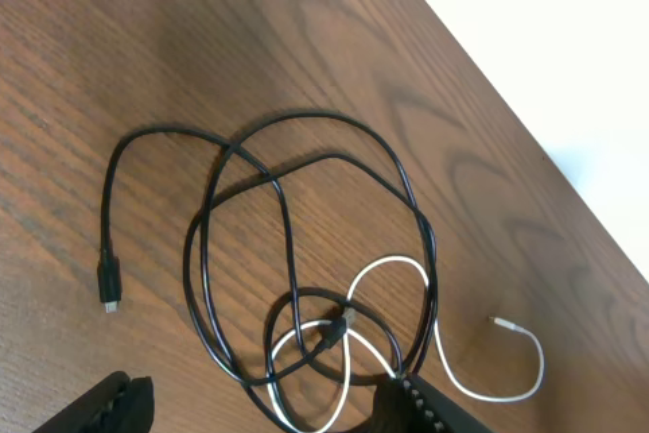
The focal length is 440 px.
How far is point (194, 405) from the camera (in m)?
0.279
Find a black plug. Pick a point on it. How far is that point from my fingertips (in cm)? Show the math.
Where the fingertips would meet: at (261, 398), depth ≈ 9.5 cm
Black plug: at (108, 263), depth ≈ 25.0 cm
Forward = object depth - fingertip depth = 25.0 - 9.5 = 15.5 cm
Right of the fingertips ≈ -8.9 cm
Down from the fingertips ≈ -2.2 cm
Total distance = √(forward² + right² + down²) = √(15.5² + (-8.9)² + (-2.2)²) = 18.0 cm
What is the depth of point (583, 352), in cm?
51.9
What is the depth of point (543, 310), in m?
0.477
